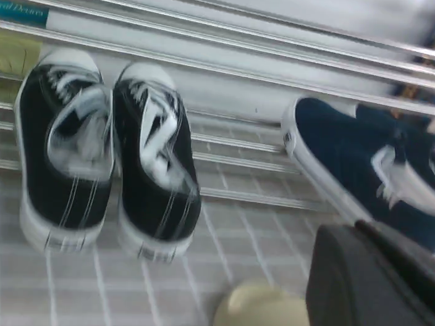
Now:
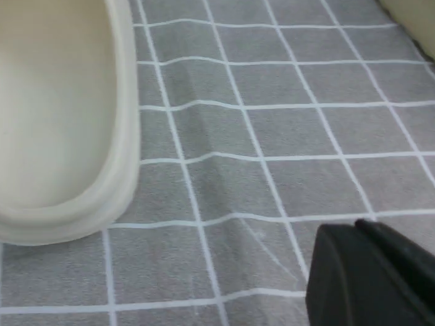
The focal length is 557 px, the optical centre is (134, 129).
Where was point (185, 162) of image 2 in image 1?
out of view
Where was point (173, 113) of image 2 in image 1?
out of view
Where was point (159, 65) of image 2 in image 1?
out of view
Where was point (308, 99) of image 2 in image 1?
out of view
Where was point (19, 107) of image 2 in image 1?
out of view
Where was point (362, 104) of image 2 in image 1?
out of view
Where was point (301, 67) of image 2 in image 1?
out of view
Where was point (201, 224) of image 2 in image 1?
out of view
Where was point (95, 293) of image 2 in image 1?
out of view
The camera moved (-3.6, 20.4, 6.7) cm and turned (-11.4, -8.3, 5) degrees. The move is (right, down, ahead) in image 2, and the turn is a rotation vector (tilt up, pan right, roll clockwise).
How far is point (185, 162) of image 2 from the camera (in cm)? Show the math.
Match in image 1: out of view, so can't triangulate
Depth ≈ 29.3 cm
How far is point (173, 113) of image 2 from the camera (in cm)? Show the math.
Match in image 1: out of view, so can't triangulate
Depth ≈ 31.7 cm
